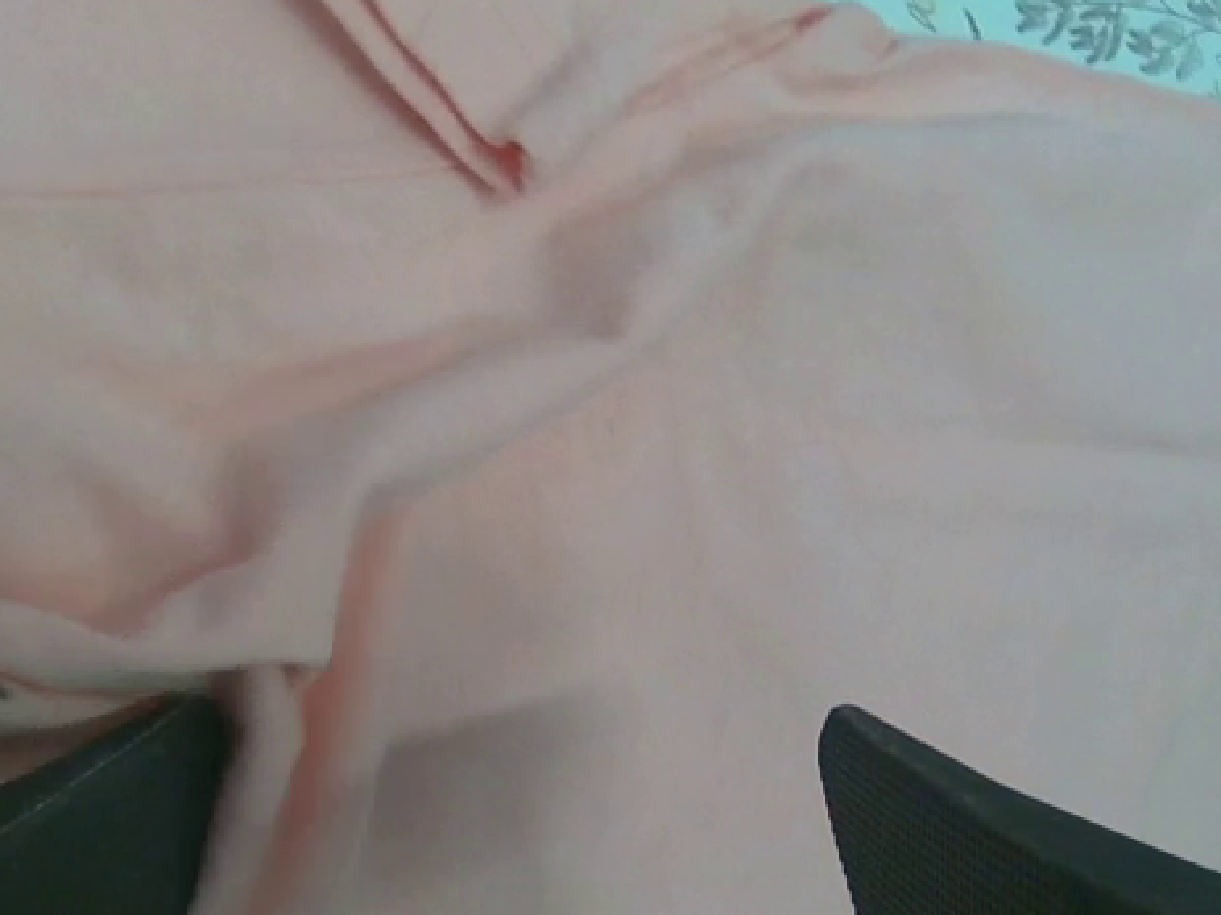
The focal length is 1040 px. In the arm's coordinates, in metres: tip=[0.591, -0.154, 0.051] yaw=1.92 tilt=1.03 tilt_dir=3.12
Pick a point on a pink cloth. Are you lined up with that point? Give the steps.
Pink cloth: at (576, 370)
Going straight down, the gripper lands at: (427, 712)
Error right in the picture ≈ 0.029 m
Error up in the picture ≈ 0.061 m
Picture right, in the arm's axes = (cos(yaw), sin(yaw)) = (cos(1.92), sin(1.92)) = (-0.342, 0.940)
Picture up, in the arm's axes = (-sin(yaw), cos(yaw)) = (-0.940, -0.342)
Move = error right × picture right + error up × picture up = 0.029 × (-0.342, 0.940) + 0.061 × (-0.940, -0.342) = (-0.067, 0.006) m
Target = tip + move = (0.591, -0.154) + (-0.067, 0.006) = (0.524, -0.148) m
Length of the move = √((-0.067)² + 0.006²) = 0.067 m
Lined up (within 0.02 m)? 0.067 ≥ 0.02, so no
